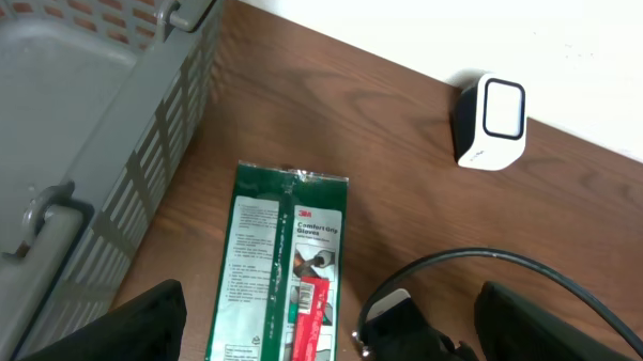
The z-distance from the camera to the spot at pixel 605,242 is 55.7 cm.
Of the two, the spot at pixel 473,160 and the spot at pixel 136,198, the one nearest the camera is the spot at pixel 136,198.
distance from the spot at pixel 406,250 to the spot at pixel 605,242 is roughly 37.0 cm
